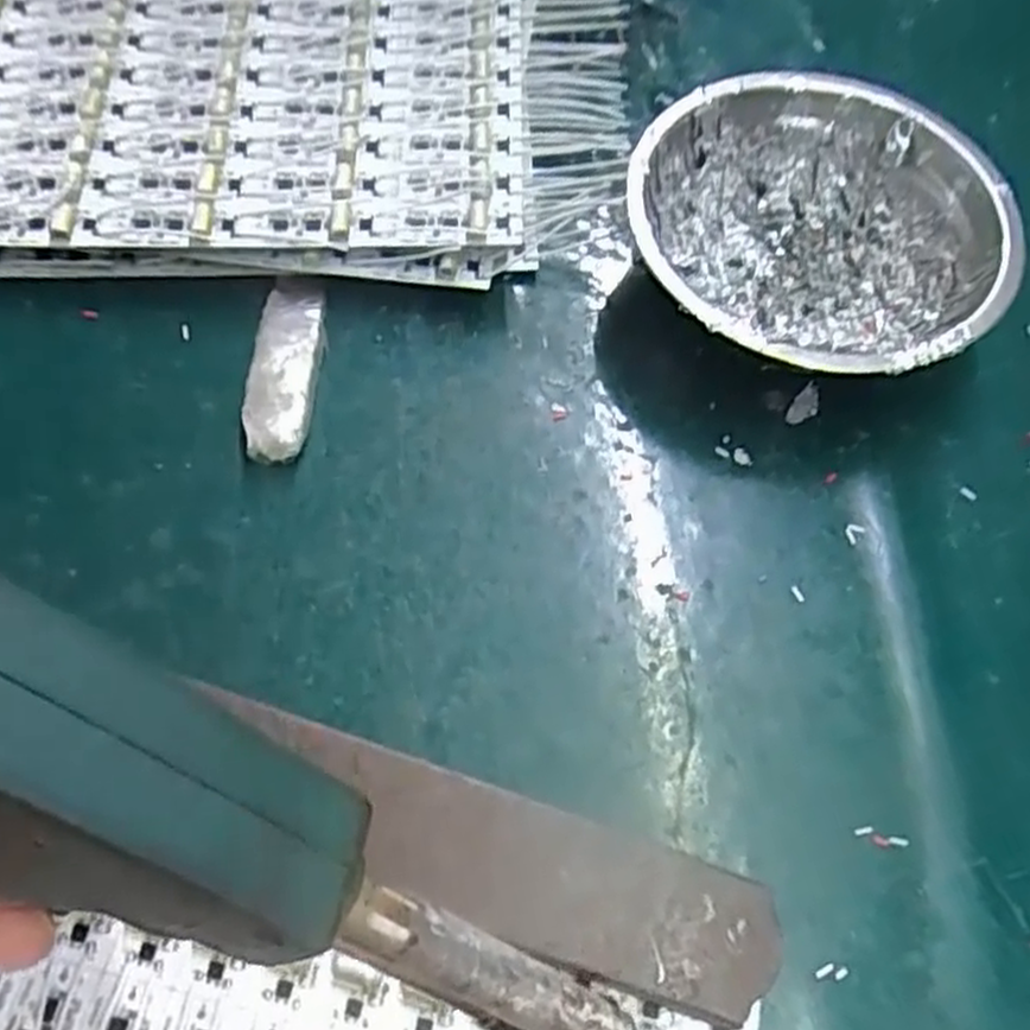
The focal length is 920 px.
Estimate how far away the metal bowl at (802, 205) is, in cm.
31.4
